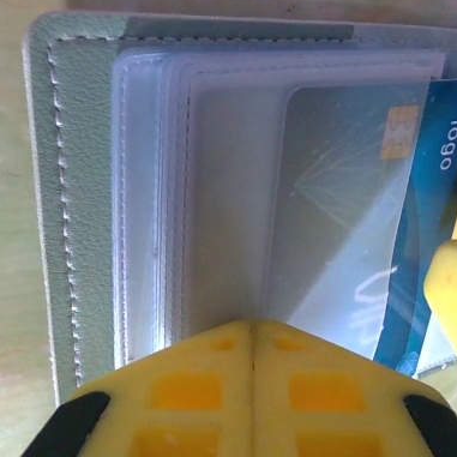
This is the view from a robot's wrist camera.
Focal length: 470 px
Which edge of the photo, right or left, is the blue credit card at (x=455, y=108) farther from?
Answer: Left.
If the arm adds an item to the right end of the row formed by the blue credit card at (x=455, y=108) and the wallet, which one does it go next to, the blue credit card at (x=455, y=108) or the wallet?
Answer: The blue credit card.
